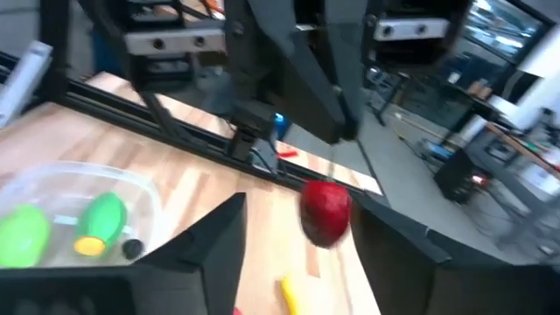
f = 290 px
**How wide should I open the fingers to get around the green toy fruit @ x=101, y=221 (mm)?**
46 mm, roughly.

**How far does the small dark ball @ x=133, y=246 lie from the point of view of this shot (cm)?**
Depth: 34.3 cm.

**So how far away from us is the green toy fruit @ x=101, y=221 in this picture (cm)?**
32.4 cm.

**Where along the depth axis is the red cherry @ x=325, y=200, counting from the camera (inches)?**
That's 3.9 in.

